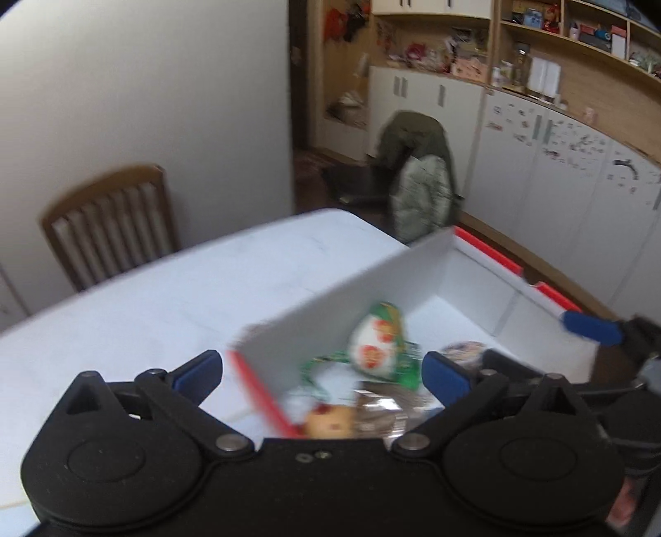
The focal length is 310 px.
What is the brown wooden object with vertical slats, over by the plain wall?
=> It is a wooden chair, with its slatted backrest showing.
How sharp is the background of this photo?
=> Soft and somewhat blurry
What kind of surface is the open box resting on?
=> It is resting on a white table with a faint marble-like pattern.
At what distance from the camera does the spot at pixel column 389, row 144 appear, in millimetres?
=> 1402
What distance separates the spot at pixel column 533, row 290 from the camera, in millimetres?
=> 264
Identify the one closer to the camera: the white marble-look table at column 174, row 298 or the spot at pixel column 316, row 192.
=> white marble-look table at column 174, row 298
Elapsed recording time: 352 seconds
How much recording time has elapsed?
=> The elapsed recording time is 352 seconds.
